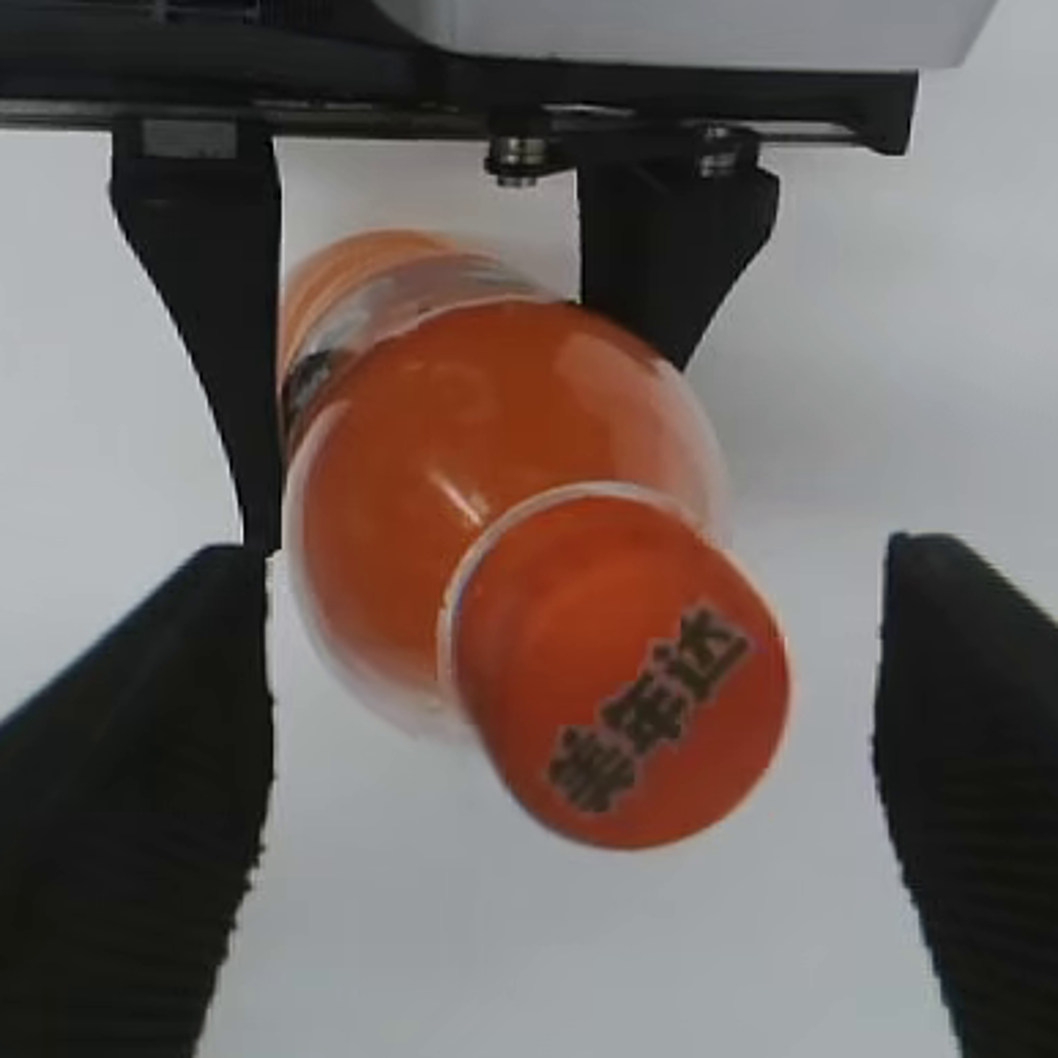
What's the minimum gripper opening that fits around the cap at (621, 657)? Reply in plain English. -> To fit around the cap at (621, 657), the fingers should spread 0.030 m.
